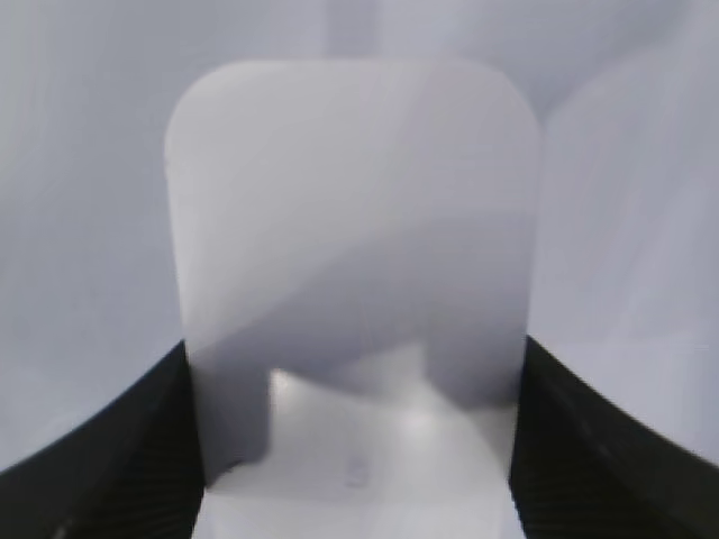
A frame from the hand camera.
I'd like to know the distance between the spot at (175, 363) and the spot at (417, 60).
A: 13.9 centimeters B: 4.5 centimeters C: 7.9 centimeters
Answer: A
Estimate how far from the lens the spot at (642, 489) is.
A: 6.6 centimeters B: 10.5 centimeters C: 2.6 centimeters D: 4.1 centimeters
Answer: A
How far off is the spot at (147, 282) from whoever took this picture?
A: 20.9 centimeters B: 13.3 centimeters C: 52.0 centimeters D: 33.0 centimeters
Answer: A
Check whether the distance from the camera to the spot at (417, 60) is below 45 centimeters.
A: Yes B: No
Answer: A
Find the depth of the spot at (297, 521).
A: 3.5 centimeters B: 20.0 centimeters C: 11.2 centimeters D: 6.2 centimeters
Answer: C
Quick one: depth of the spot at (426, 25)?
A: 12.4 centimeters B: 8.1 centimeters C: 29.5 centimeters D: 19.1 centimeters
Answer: D
